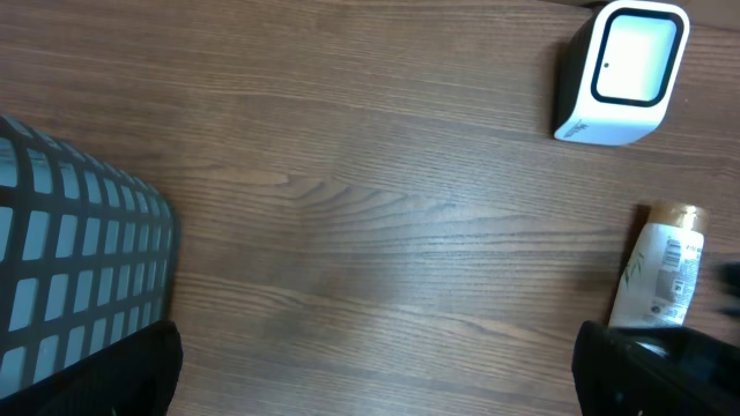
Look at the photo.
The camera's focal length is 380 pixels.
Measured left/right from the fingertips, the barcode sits 30.0 cm to the right.
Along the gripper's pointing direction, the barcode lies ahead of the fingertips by 24.1 cm.
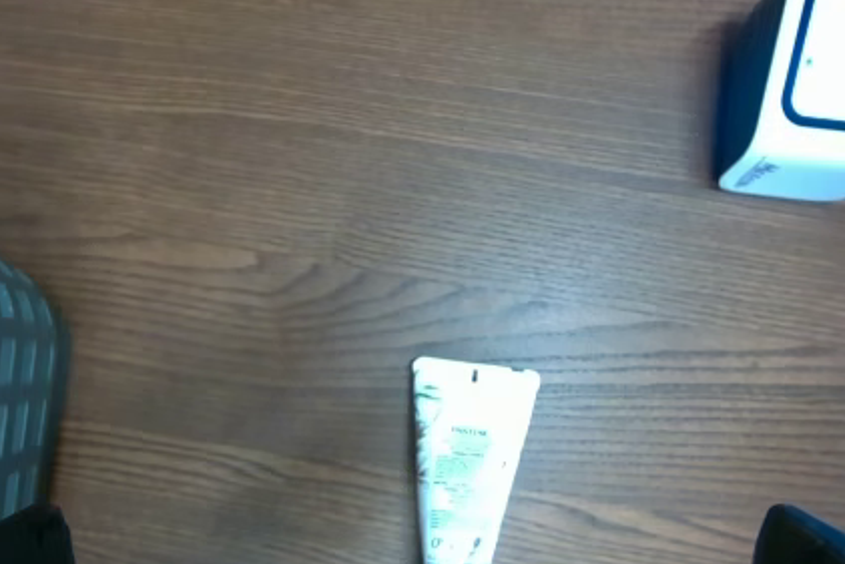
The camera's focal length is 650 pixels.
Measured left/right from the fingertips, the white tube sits 4.2 cm to the right.
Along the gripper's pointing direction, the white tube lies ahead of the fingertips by 25.9 cm.
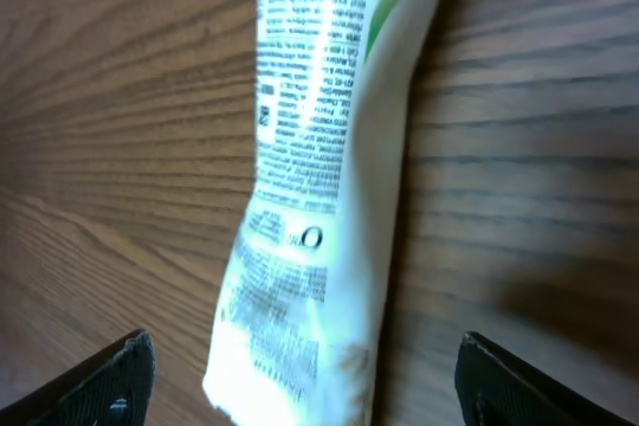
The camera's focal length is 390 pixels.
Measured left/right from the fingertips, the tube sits 0.4 cm to the right.
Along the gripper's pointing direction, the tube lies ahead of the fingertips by 1.9 cm.
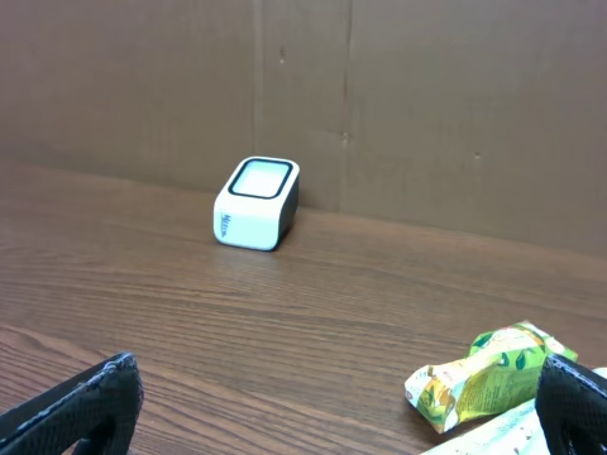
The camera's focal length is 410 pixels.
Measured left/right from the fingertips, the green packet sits 9.6 cm to the right.
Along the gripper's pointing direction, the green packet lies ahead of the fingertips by 14.5 cm.
